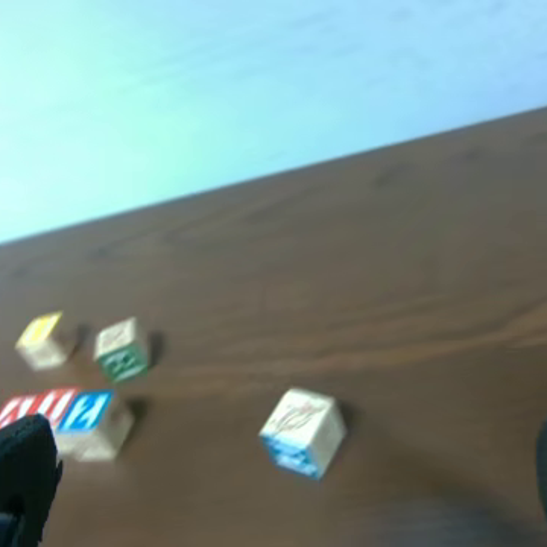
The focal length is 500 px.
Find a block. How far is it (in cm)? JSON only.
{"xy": [301, 435], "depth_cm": 24.8}
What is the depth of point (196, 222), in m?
0.562
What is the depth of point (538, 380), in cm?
26.9
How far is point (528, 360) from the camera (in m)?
0.281
